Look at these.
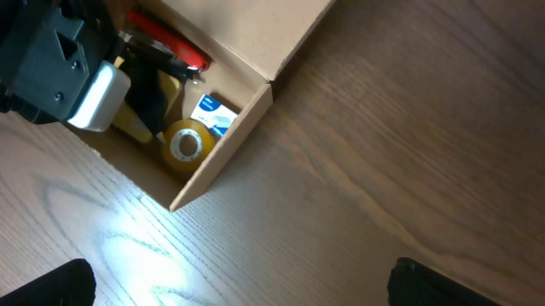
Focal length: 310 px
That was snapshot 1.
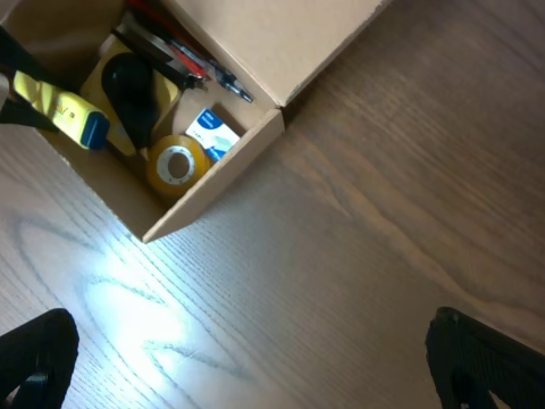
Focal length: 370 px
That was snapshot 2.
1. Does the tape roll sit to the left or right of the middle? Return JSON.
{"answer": "left"}
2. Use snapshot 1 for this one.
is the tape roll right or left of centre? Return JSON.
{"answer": "left"}
